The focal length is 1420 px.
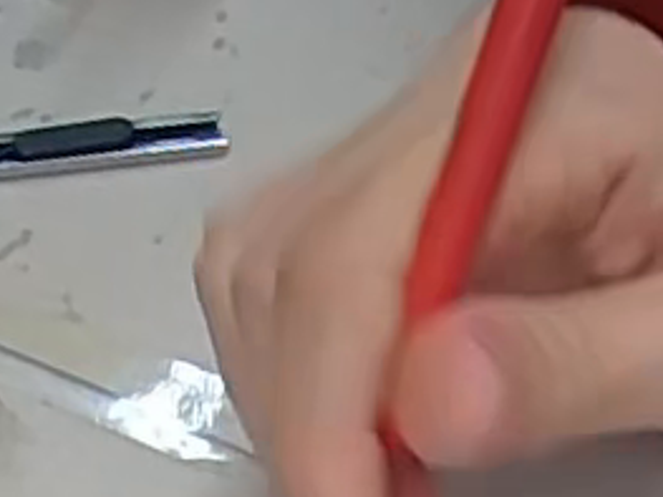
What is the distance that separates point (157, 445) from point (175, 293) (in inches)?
1.51

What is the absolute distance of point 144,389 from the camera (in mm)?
308

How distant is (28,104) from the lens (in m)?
0.347

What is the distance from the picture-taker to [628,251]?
192 millimetres

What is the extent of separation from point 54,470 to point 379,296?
14.4cm

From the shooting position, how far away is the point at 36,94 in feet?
1.143

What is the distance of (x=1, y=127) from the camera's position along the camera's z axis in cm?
33.9

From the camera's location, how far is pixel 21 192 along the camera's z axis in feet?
1.081

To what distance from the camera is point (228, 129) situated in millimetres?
344

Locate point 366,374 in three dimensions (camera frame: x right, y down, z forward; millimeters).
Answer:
(4, 15, 173)

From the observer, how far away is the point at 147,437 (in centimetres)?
30.2

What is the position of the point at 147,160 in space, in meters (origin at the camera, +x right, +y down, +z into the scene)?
(-0.044, -0.021, 0.338)

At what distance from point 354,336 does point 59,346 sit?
0.499 ft

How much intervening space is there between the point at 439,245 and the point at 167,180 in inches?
6.87

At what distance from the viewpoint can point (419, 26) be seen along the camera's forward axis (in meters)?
0.374

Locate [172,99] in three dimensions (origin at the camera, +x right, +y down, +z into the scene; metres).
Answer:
(-0.039, -0.037, 0.350)
